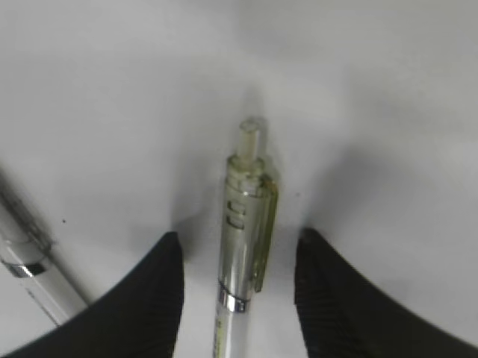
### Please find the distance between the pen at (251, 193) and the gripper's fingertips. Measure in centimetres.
about 2.5 cm

